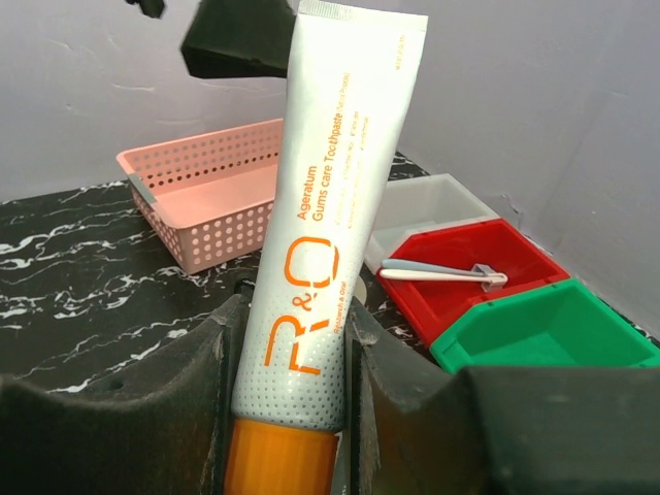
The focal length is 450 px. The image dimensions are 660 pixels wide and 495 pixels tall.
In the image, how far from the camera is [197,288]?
0.539 m

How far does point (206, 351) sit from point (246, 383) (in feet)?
0.074

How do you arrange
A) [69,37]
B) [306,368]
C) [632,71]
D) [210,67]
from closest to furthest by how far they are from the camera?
[306,368] → [210,67] → [632,71] → [69,37]

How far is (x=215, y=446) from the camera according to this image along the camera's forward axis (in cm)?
9.8

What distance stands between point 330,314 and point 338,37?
9.1 cm

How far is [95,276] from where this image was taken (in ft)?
1.757

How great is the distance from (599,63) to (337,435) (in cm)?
62.3

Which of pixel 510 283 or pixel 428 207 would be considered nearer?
pixel 510 283

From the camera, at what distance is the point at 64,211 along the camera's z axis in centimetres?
63.1

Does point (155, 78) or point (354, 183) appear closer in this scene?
point (354, 183)

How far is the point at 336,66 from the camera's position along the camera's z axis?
0.143 metres

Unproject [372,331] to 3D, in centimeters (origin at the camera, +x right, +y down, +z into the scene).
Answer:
(1.0, 2.0, 10.6)

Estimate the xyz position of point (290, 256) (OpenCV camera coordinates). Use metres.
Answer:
(-0.011, 0.002, 0.120)

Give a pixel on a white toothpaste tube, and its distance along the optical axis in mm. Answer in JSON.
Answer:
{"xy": [331, 206], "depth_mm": 126}

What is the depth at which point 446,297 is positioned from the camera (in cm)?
56.9

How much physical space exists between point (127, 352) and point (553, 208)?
1.946ft

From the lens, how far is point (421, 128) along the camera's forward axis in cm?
84.5

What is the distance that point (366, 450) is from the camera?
0.271 ft
